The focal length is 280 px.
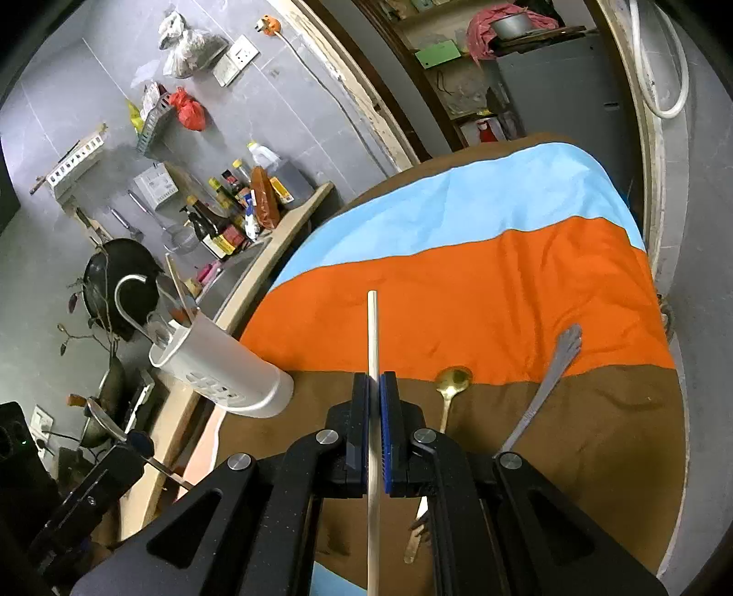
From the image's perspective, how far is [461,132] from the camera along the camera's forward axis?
1.53 m

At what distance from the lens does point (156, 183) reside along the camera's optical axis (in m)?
0.72

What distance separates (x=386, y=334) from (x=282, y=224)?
61.0 centimetres

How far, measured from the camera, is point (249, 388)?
25.8 centimetres

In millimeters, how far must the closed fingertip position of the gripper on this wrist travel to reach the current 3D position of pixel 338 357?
153

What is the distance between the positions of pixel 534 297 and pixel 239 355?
0.27 meters

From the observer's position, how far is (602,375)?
130mm

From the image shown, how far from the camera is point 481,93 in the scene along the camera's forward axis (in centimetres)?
128.1

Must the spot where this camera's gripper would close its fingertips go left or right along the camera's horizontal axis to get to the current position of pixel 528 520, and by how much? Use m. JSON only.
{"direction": "right", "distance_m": 0.037}

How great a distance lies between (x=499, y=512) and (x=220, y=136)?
1069mm

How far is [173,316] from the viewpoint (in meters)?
0.20

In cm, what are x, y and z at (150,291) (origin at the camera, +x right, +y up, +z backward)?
(-74.7, 5.9, -75.2)

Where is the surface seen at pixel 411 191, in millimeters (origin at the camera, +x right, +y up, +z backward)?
(64, 175, -390)

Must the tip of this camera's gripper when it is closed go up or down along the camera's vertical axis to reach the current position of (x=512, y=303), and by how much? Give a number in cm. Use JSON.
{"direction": "up", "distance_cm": 4.1}

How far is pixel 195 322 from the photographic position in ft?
0.71

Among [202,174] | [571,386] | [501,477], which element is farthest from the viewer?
[202,174]

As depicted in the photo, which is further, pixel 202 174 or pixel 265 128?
pixel 202 174

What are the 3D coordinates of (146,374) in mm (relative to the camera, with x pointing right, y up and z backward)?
(-556, -164, -532)

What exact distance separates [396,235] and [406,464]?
0.31 m

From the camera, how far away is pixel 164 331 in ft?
1.03

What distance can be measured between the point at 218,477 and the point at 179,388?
22.20 inches

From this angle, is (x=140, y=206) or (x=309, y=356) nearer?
(x=309, y=356)

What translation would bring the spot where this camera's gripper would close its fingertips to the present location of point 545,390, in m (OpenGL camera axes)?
(0.112, -0.016, -0.020)

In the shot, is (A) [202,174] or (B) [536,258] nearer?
(B) [536,258]

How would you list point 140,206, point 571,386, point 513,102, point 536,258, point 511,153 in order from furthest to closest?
point 140,206, point 513,102, point 511,153, point 536,258, point 571,386

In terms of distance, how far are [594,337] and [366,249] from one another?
0.29m

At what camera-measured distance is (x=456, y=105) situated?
4.681 ft
